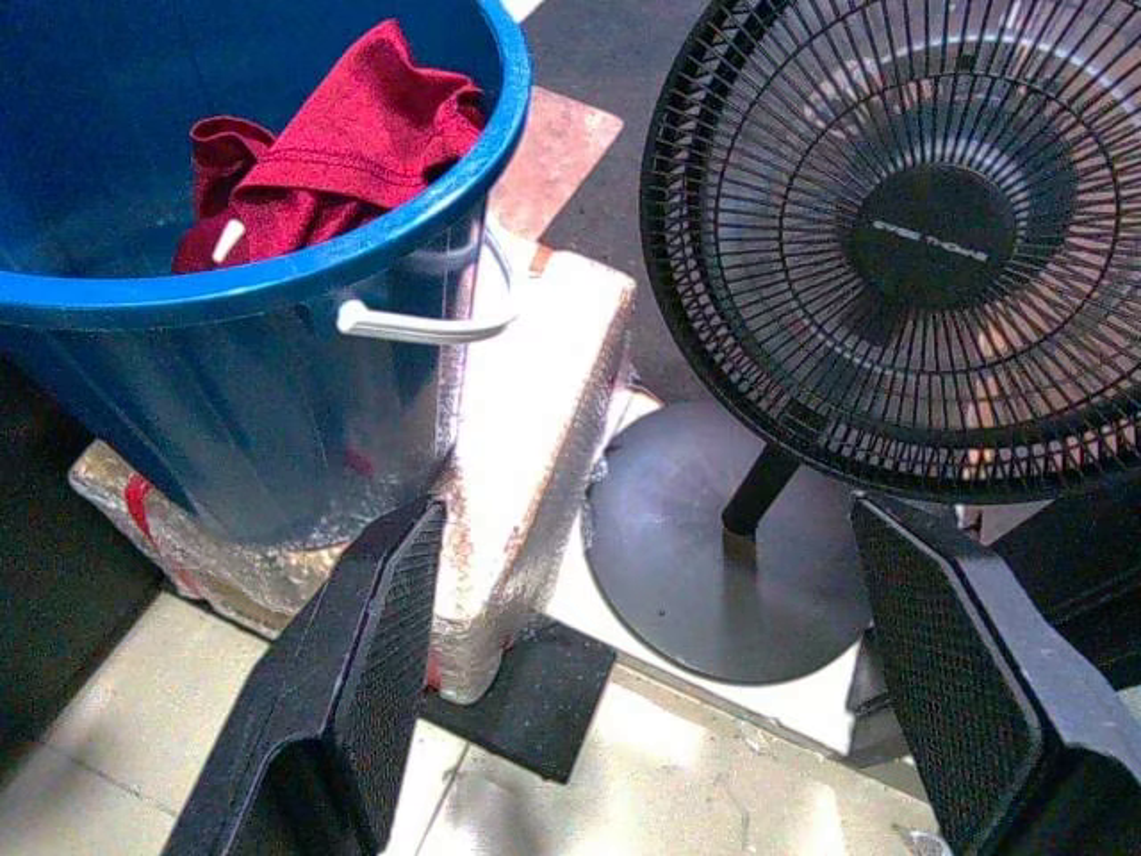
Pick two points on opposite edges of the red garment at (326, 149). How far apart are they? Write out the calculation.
Physical span ≈ 16.9 cm
Opposite edges: (200, 217), (462, 76)
Span in pixels = √((462 − 200)² + (217 − 76)²) = 298 px
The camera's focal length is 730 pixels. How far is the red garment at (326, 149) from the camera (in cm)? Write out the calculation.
Depth = focal length × physical span / span in pixels = 730 × 16.9 / 298 = 41.4 cm
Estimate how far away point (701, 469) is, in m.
0.837
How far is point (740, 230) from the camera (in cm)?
44.2
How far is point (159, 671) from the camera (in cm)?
71.5
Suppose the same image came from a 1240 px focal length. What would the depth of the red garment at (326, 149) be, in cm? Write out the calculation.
Depth = focal length × physical span / span in pixels = 1240 × 16.9 / 298 = 70.3 cm
